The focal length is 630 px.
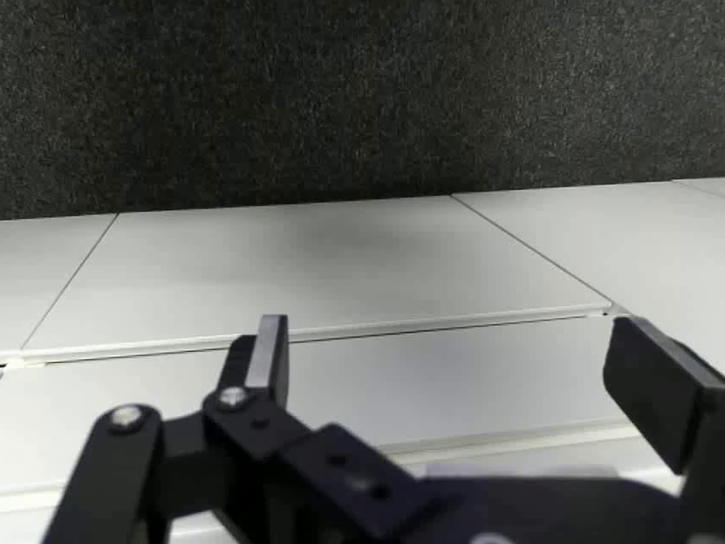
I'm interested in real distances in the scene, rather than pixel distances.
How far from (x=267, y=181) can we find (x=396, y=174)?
218 mm

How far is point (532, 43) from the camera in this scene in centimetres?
102.2

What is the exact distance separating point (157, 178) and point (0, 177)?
0.773 feet

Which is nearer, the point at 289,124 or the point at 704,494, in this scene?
the point at 704,494

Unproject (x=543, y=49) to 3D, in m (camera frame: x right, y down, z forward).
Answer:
(0.294, -0.362, 1.029)

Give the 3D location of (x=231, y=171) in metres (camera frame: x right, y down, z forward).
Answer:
(-0.213, -0.164, 1.011)

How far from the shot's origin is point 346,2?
0.95 meters

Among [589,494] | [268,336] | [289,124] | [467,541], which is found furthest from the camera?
[289,124]

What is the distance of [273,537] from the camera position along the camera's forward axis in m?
0.10

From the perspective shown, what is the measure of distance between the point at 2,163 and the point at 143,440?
100.8cm

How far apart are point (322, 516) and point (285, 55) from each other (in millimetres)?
952

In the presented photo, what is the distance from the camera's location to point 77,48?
90.7cm

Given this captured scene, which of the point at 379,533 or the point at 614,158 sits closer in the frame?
the point at 379,533

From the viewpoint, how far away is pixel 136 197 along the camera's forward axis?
99.9cm

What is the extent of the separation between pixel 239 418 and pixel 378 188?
0.97 metres

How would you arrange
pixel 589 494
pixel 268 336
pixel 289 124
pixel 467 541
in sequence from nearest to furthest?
pixel 467 541 → pixel 589 494 → pixel 268 336 → pixel 289 124

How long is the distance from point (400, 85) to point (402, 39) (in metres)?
0.07

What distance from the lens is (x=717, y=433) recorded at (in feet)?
0.36

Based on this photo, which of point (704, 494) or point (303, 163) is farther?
point (303, 163)

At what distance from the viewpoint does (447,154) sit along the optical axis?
3.497 ft

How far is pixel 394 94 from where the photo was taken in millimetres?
1012

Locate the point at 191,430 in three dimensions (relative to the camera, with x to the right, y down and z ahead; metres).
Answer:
(-0.032, 0.029, 0.115)

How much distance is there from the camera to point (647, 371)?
150mm
